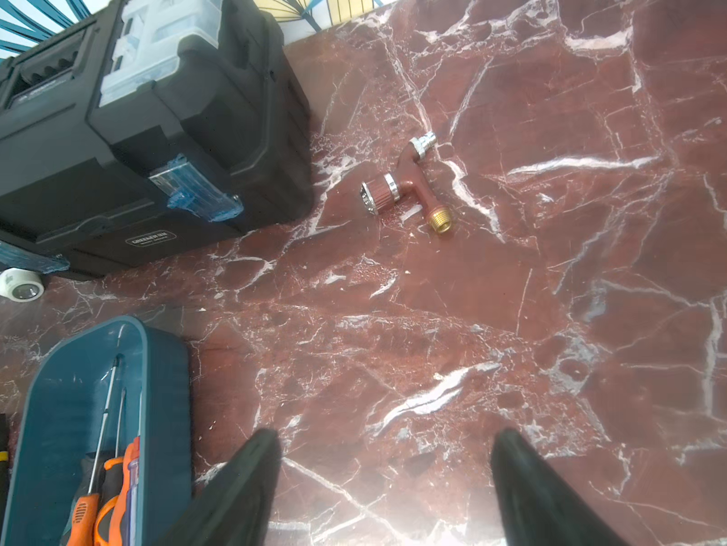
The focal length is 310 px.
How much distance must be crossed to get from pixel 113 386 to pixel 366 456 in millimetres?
335

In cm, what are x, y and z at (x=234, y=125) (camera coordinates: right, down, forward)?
(-10.8, -11.6, 26.5)

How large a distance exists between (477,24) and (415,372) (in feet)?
1.376

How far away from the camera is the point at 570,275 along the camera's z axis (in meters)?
0.266

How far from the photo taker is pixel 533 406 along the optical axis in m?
0.247

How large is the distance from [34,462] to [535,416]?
0.499 m

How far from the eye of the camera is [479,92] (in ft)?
1.177

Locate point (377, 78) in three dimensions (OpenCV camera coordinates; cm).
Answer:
(2.0, -25.2, 42.3)

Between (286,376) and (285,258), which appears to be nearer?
(286,376)

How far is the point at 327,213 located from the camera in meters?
0.380

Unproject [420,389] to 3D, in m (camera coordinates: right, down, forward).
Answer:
(0.053, 0.100, 0.282)

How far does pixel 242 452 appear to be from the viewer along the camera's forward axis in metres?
0.084

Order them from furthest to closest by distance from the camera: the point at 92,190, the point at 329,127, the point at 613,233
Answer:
the point at 329,127
the point at 92,190
the point at 613,233

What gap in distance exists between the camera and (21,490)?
0.331 metres

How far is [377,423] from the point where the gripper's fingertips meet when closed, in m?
0.207

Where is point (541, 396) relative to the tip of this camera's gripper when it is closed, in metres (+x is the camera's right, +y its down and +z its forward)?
(0.142, 0.047, 0.151)

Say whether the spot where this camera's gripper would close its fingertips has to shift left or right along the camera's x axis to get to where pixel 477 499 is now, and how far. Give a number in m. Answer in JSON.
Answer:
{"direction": "right", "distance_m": 0.085}

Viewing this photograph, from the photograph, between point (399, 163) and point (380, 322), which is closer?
point (380, 322)

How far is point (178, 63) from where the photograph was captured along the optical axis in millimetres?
241

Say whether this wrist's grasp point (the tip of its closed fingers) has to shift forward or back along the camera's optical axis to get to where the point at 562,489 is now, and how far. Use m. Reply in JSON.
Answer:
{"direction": "back", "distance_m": 0.029}

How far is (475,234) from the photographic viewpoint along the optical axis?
1.010ft

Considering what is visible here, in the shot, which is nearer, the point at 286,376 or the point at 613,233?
the point at 613,233

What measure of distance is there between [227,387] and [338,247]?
191mm

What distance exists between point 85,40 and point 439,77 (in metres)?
0.373

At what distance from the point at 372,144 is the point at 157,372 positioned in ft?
1.096

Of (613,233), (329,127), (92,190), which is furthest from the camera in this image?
(329,127)

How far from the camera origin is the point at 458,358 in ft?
0.913
